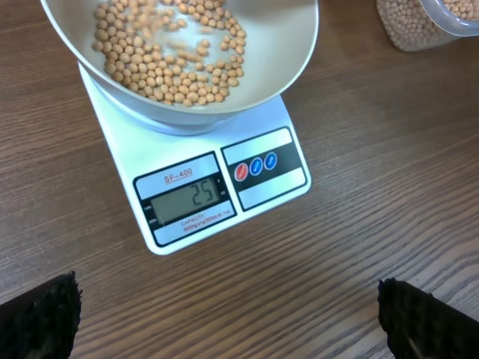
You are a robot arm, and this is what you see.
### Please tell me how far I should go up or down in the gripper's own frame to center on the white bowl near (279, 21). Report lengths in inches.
The up/down offset of the white bowl near (279, 21) from the tool axis, in gripper coordinates, is 2.9 in up.

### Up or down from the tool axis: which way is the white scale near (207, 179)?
For pointing at the white scale near (207, 179), the required vertical shift in the end effector's frame is down.

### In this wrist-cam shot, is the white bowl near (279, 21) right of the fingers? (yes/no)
yes

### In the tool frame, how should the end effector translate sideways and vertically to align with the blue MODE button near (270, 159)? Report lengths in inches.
Move 1.1 in to the right and 1.3 in down.

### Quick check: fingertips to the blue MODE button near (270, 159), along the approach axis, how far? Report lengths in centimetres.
That'd be 18.6 cm.

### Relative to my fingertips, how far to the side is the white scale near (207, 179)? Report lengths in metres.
Estimate: 0.023 m to the left.

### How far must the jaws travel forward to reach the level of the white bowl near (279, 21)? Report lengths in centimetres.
19.9 cm ahead.

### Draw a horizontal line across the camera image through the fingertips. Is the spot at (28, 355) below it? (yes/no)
Yes.

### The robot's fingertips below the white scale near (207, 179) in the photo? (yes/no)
Yes.

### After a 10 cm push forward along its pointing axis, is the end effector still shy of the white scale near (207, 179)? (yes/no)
yes

